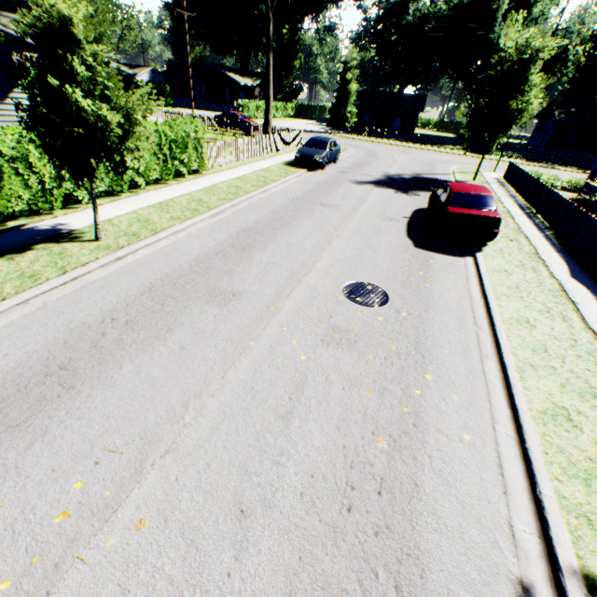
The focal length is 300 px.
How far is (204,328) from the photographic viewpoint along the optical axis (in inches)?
221

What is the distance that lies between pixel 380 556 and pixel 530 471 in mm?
2389

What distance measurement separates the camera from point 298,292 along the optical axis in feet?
22.8

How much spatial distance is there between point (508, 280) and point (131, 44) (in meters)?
109

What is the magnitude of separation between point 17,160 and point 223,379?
879 centimetres

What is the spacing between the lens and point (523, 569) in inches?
121

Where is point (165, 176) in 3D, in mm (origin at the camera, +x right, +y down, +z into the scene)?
(-5702, -5222, 12805)

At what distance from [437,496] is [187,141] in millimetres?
15333

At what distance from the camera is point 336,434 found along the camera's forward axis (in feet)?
13.5

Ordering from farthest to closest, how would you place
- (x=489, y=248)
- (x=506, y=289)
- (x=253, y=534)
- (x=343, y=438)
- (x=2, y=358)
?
(x=489, y=248)
(x=506, y=289)
(x=2, y=358)
(x=343, y=438)
(x=253, y=534)

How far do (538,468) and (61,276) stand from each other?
8970 millimetres

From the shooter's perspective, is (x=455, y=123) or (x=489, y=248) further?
(x=455, y=123)

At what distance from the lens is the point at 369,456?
12.8 feet

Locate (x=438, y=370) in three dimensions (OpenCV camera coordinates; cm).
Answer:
(250, 129, 531)

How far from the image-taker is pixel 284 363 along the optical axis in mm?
5082

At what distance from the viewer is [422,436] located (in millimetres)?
4215

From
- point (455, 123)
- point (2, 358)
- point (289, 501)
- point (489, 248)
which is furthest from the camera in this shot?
point (455, 123)

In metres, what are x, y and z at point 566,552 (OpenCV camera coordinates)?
(2.82, 2.67, 3.13)

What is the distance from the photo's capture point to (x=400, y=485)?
363cm

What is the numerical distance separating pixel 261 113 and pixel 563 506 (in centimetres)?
5472

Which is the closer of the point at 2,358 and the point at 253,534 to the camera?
the point at 253,534

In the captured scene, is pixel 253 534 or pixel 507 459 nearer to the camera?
pixel 253 534

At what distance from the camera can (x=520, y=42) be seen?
16453 millimetres
